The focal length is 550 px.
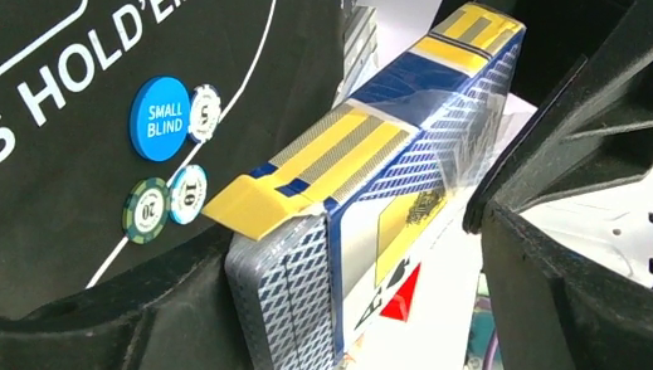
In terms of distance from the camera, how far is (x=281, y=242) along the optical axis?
0.102 m

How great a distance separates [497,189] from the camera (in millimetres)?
142

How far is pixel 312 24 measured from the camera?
1.735 feet

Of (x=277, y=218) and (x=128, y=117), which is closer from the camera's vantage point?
(x=277, y=218)

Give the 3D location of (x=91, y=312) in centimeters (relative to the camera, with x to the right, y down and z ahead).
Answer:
(-3.1, 1.7, 7.6)

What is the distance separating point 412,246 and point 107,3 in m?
0.212

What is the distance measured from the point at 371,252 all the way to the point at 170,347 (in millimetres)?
61

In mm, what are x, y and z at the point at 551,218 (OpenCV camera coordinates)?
(200, 30, 467)

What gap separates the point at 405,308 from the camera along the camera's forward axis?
1018 mm

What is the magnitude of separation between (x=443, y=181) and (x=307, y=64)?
40.5 centimetres

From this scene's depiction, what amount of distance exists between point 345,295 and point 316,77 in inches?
17.90

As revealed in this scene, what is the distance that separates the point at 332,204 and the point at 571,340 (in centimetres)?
5.1

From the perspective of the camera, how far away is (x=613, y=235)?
1.470 ft

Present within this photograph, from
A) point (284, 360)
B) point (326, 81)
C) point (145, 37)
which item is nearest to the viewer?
point (284, 360)

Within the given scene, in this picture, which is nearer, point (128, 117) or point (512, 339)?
point (512, 339)

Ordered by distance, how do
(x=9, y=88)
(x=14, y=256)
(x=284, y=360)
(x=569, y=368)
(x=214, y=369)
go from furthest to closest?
(x=14, y=256), (x=9, y=88), (x=284, y=360), (x=214, y=369), (x=569, y=368)

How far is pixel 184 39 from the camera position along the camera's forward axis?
1.121 feet

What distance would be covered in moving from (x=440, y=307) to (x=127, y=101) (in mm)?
2554

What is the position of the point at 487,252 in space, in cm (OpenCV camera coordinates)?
(3.9, 1.6, 13.1)

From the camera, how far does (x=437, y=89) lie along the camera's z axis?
13.1cm

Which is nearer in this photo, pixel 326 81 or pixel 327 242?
pixel 327 242

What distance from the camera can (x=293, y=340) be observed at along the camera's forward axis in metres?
0.120

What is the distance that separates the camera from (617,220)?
17.84 inches
